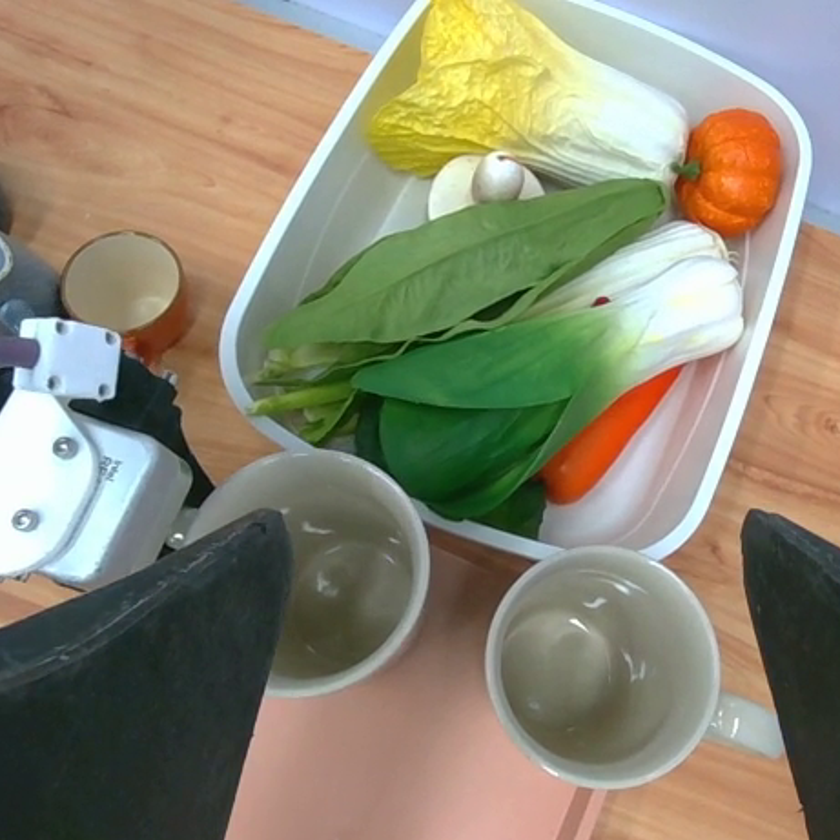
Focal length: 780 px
Q1. If the carrot were pushed directly away from the centre of the photo, which way would it move in the image, left or right?
A1. Right.

Q2. Of right or left, which half of the picture lacks the carrot?
A2. Left.

